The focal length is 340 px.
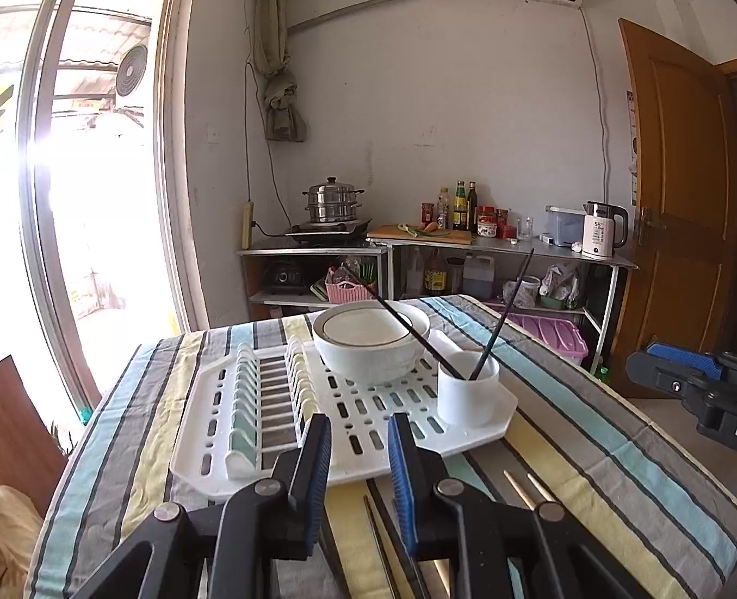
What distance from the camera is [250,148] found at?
4.963 ft

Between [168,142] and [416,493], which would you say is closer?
[416,493]

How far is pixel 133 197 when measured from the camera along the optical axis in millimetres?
2101

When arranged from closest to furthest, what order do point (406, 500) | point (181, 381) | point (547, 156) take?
point (406, 500) < point (181, 381) < point (547, 156)

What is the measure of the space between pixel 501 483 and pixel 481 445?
0.155ft

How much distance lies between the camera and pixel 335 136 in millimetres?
1731

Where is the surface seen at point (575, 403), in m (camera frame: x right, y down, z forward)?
(0.279, 0.131, 0.370)

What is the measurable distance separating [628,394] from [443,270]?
1.25 meters

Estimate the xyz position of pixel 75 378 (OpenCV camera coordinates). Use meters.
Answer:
(-1.015, 0.237, 0.801)

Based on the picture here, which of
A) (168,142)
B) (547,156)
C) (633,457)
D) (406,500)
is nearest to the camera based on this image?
(406,500)

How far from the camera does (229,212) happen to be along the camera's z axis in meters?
1.45

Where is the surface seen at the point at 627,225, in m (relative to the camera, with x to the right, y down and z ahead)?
(1.080, -0.347, 1.070)

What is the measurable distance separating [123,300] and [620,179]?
3.78 metres

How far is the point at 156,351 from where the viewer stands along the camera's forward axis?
0.54 metres

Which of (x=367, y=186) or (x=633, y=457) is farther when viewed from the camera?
(x=367, y=186)

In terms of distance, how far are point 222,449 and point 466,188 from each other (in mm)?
1662

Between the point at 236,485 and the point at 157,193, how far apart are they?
4.508ft

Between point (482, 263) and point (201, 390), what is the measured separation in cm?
146.6

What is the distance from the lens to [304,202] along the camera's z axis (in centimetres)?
189.2

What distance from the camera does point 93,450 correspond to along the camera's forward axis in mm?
282

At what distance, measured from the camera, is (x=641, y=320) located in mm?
1234

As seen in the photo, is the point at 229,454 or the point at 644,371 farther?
the point at 229,454

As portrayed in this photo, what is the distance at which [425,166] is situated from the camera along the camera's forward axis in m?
1.67
